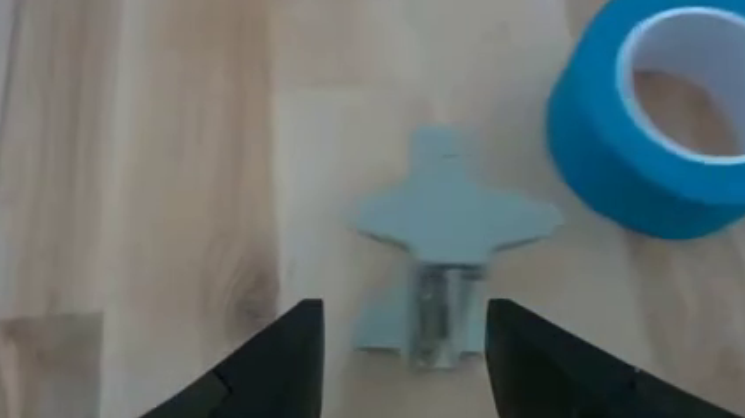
In a mirror-image copy of the picture, is the blue tape roll seen at (696,102) farther right than the small grey stapler remover seen at (436,253)?
no
Suppose a lens blur is added that grows stronger with distance from the camera. Which of the blue tape roll seen at (696,102) or the small grey stapler remover seen at (436,253) would be less blurred?
the small grey stapler remover
Which way would a fan aimed from the blue tape roll seen at (696,102) at the small grey stapler remover seen at (436,253) push the air, right or left as seen by the camera?
left
